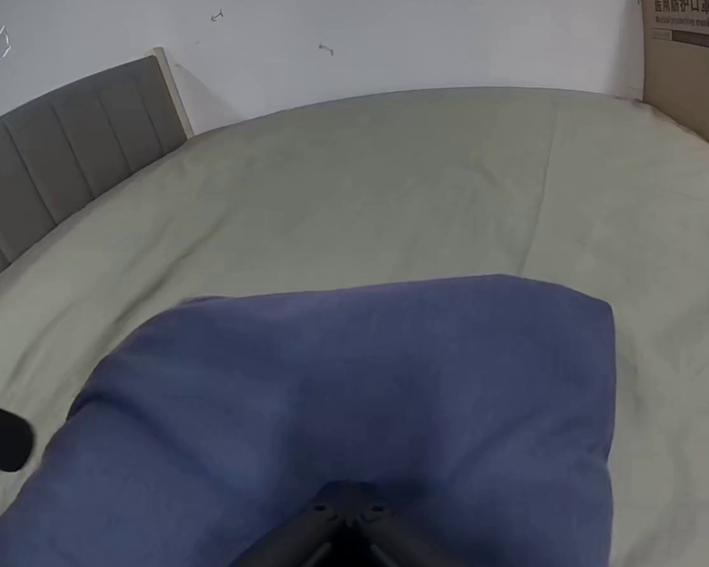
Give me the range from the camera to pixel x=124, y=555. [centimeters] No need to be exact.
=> 8 centimeters.
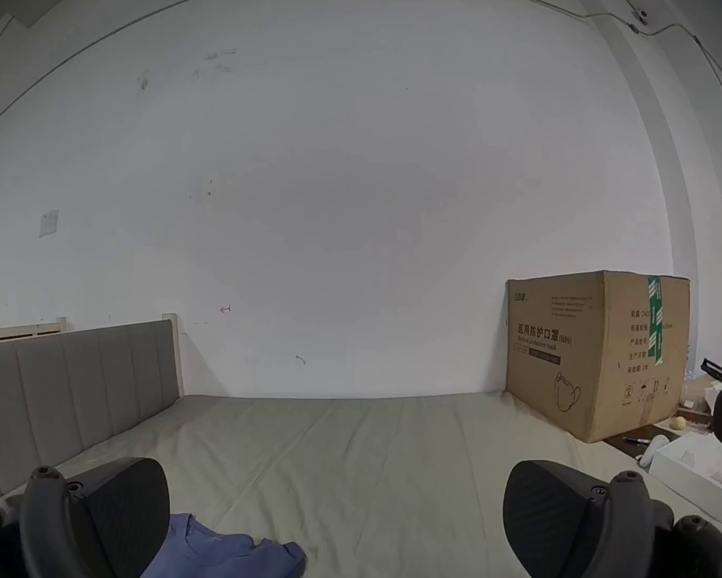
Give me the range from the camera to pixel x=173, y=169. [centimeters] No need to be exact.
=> 126 centimeters.
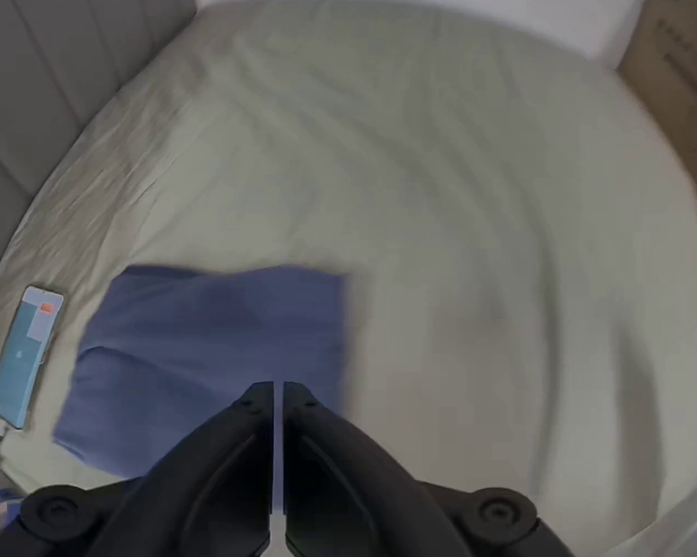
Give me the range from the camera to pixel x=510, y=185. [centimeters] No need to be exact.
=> 37 centimeters.
